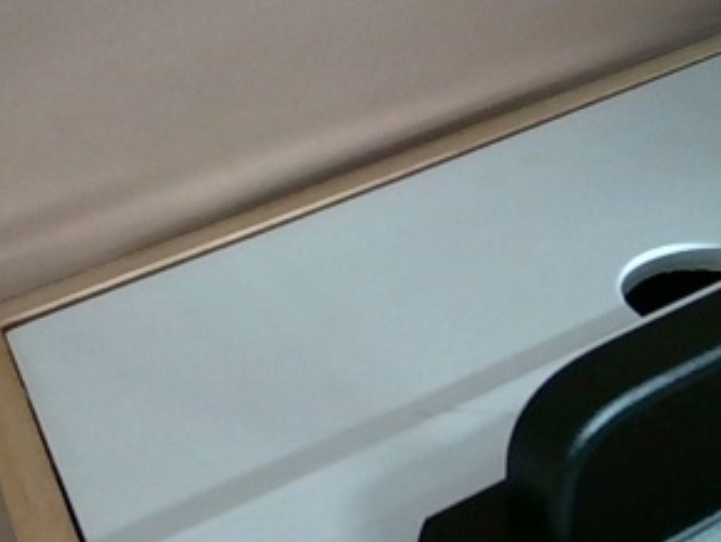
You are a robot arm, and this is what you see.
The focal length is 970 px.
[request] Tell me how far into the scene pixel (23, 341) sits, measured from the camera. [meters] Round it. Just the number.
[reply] 0.28
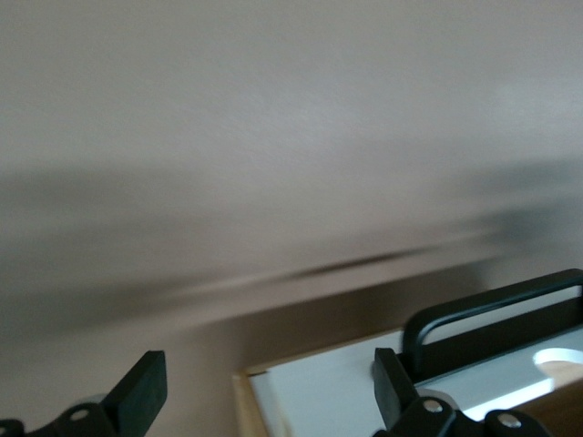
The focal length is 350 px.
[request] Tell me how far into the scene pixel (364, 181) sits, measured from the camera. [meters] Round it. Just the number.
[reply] 0.35
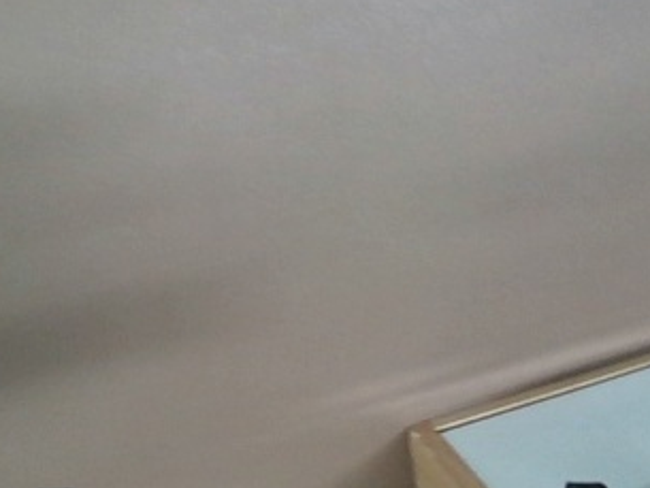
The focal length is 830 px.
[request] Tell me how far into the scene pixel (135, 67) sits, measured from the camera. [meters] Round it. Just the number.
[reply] 0.38
